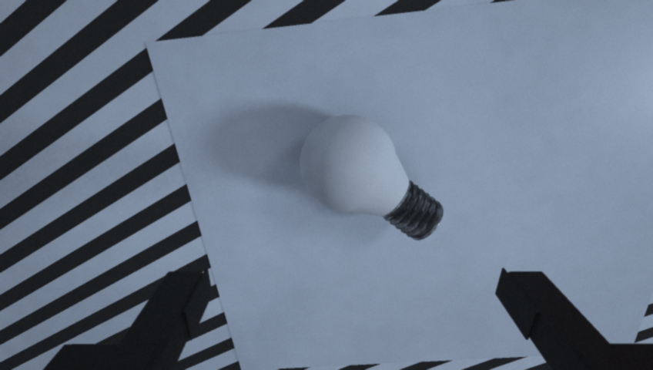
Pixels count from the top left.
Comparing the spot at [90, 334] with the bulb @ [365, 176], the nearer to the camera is the bulb @ [365, 176].
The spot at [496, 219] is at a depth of 206mm.
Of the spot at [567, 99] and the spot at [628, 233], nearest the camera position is the spot at [567, 99].
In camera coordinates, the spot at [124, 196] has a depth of 207mm.
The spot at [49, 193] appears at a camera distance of 208mm.
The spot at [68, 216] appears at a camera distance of 214mm.
